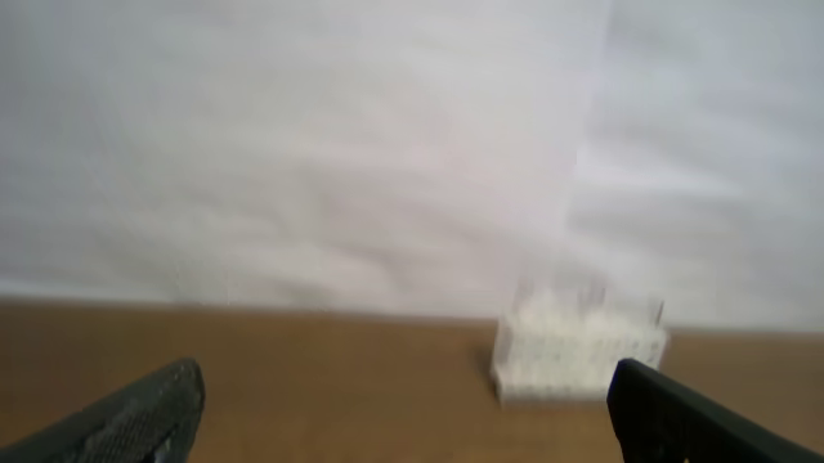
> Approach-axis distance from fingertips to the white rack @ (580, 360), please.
285 mm.
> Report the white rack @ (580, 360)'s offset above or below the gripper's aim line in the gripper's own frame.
Down: 258 mm.
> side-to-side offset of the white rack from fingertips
Right: 188 mm.
